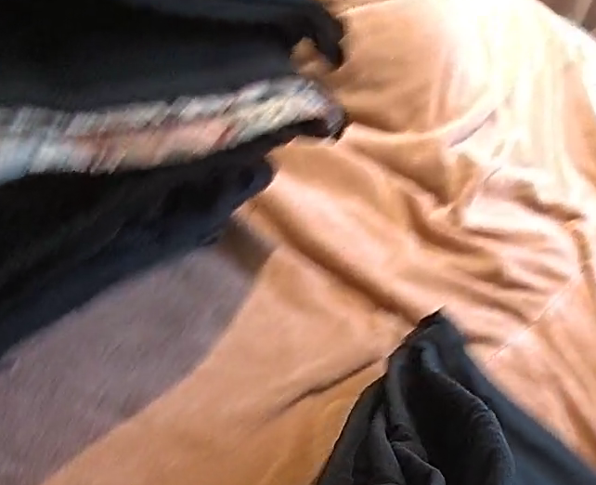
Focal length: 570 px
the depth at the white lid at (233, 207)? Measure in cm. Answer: I don't see any white lid in this image.
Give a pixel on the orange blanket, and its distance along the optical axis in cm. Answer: (511, 179), 48.6 cm
